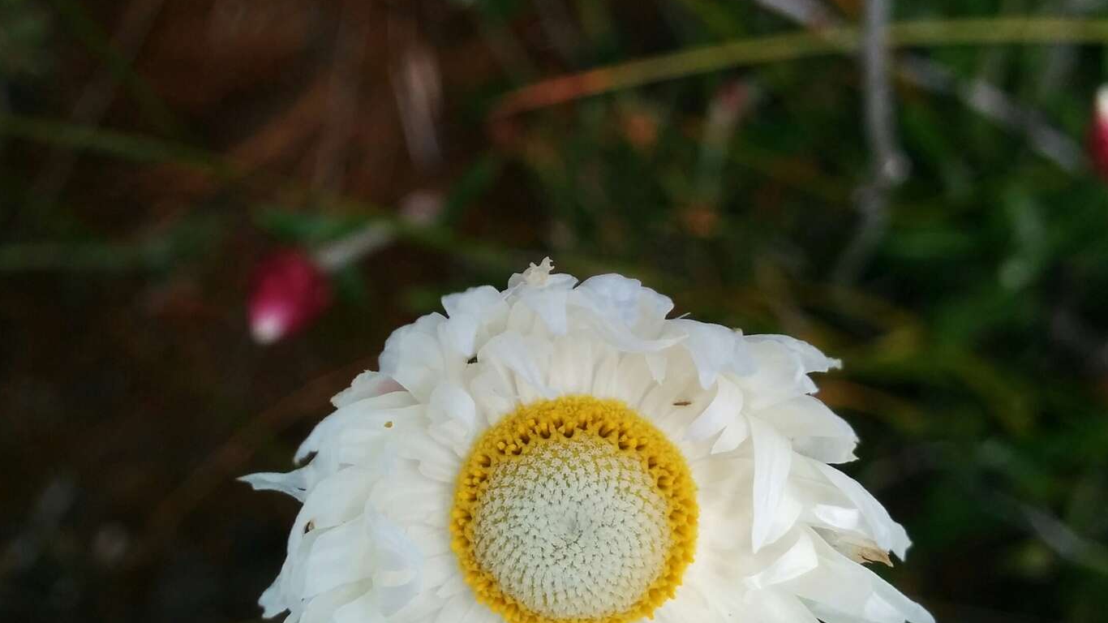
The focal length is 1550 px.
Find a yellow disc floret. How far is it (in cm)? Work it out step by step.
Position in the image: (573, 517)
Edges: (454, 551), (693, 484)
Size in pixels = √((693 - 454)² + (551 - 484)²) = 248 px
True size ≈ 1.8 cm
Distance from the camera = focal length × true size / size in pixels = 1550 × 1.8 / 248 = 11.2 cm
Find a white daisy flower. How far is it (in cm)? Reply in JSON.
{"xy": [586, 579], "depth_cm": 10.9}
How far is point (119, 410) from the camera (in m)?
0.198
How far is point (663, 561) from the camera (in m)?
0.112
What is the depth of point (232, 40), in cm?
20.3
